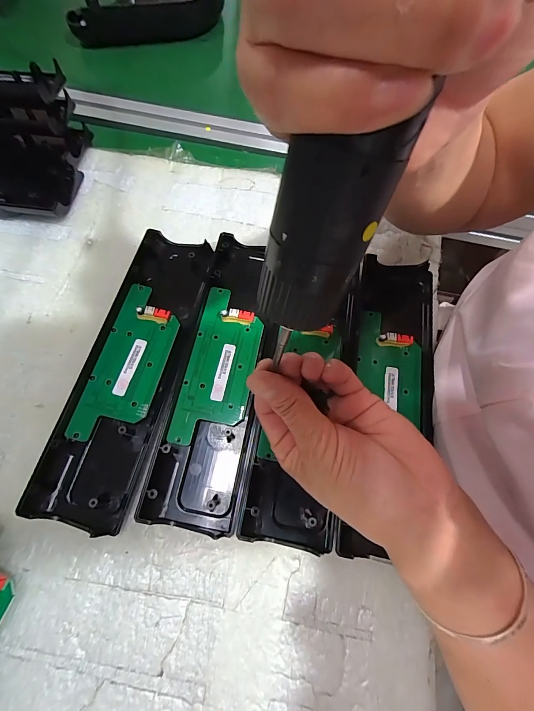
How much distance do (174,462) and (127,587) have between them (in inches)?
3.38

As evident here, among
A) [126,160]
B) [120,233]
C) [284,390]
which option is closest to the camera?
[284,390]

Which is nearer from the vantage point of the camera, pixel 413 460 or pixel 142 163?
pixel 413 460

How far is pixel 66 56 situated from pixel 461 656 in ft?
2.284

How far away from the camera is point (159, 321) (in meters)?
0.277

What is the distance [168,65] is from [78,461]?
1.647 ft

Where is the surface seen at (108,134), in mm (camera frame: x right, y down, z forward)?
(-188, -262, 379)

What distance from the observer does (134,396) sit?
25.6cm

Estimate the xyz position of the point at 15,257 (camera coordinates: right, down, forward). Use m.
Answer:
(-0.241, -0.094, 0.308)

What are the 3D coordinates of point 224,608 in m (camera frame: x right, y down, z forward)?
(-0.029, 0.173, 0.218)

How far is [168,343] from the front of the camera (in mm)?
273

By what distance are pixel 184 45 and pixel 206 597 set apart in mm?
638

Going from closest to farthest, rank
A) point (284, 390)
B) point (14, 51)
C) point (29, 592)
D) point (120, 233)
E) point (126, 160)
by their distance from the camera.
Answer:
point (284, 390), point (29, 592), point (120, 233), point (126, 160), point (14, 51)

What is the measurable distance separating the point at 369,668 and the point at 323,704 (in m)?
0.037

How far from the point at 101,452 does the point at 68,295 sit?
0.148 metres

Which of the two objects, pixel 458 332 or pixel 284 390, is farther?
pixel 458 332

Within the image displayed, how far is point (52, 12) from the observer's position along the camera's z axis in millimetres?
506

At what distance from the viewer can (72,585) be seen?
0.220 m

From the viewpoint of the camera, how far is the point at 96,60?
16.56 inches

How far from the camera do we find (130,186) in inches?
13.36

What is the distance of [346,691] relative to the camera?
20.6 centimetres

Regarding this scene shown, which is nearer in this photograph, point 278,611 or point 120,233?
point 278,611

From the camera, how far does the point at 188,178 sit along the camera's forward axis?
346 mm
